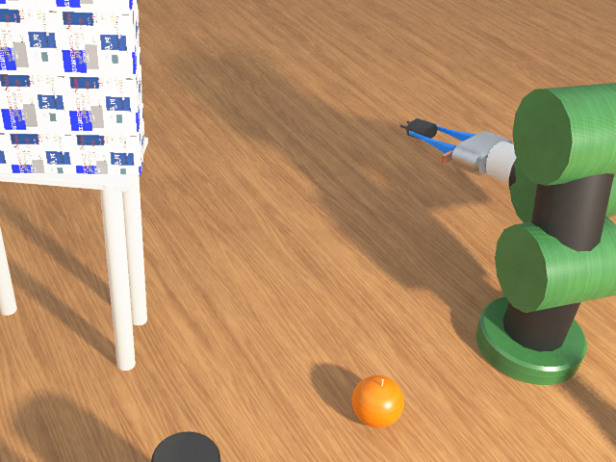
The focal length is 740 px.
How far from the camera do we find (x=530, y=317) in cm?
94.1

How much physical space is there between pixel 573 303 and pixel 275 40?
109.1 centimetres

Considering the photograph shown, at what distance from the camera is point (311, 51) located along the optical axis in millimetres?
1739

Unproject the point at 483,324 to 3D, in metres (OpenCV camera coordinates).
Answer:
(0.238, 0.127, 0.998)

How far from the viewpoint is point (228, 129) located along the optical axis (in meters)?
1.416

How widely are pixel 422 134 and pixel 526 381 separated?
450 millimetres

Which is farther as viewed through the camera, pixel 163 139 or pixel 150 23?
pixel 150 23

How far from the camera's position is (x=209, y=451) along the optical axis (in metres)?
0.694

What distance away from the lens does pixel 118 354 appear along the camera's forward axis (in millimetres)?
907

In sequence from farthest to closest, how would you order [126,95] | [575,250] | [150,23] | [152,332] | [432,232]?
[150,23], [432,232], [152,332], [575,250], [126,95]

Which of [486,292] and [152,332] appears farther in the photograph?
[486,292]

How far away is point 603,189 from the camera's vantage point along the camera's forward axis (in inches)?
33.27

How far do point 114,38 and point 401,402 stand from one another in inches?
20.26

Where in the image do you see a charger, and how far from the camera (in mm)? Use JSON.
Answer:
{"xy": [421, 128], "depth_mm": 1219}

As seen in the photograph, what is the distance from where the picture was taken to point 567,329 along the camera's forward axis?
955 millimetres

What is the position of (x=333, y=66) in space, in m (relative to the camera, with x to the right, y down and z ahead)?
(0.058, -0.375, 1.682)

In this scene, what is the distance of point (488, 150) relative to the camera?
44.01 inches

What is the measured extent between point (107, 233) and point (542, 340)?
562 mm
